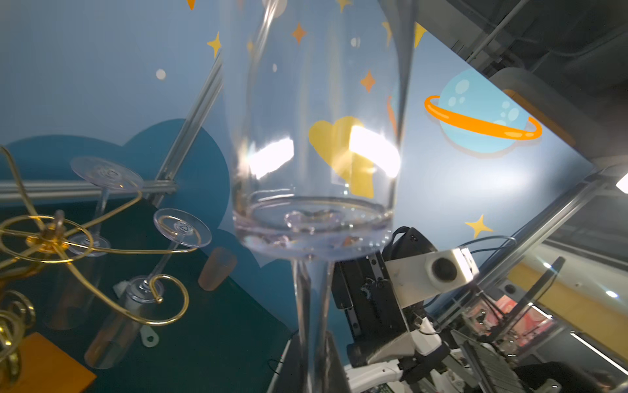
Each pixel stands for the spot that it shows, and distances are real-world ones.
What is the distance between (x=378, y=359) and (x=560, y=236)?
751 millimetres

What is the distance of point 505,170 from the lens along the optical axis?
0.63 metres

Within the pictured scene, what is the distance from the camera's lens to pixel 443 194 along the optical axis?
26.35 inches

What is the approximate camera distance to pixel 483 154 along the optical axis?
63.4 centimetres

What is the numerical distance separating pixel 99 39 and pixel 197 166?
0.40 metres

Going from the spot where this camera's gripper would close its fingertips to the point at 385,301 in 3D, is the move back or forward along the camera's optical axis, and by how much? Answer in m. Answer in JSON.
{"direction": "forward", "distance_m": 0.142}

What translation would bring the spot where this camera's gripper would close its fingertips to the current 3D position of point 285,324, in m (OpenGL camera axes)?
(-0.091, -0.322, -0.745)

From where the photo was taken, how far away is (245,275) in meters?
0.84

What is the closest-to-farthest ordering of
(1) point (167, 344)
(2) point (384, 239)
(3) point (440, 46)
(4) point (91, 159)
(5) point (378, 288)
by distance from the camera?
(2) point (384, 239)
(5) point (378, 288)
(4) point (91, 159)
(1) point (167, 344)
(3) point (440, 46)

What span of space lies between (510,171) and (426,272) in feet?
2.08

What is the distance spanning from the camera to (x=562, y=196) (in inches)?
24.05

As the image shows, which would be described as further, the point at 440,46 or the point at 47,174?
the point at 440,46

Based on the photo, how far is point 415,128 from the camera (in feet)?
2.15

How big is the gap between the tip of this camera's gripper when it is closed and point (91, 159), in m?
0.36

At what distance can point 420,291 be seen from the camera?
0.23m

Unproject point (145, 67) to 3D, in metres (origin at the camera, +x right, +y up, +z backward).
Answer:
(-0.402, 0.347, -0.543)

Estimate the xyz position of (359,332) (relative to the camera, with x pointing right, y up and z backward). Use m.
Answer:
(0.057, -0.118, -0.247)

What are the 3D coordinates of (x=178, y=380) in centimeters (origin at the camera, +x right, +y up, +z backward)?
(-27.6, -31.6, -46.4)

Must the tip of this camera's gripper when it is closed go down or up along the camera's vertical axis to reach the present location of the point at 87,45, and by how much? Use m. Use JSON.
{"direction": "up", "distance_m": 0.369}

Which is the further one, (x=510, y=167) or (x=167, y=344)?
(x=510, y=167)

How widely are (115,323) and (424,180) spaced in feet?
2.50

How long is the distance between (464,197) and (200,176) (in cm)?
88.9

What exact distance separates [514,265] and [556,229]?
13.5 cm

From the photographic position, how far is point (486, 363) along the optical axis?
0.63 meters

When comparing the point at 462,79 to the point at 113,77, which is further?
the point at 462,79

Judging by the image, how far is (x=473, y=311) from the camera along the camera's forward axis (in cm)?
66.7

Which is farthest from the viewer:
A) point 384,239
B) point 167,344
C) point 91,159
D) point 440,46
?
point 440,46
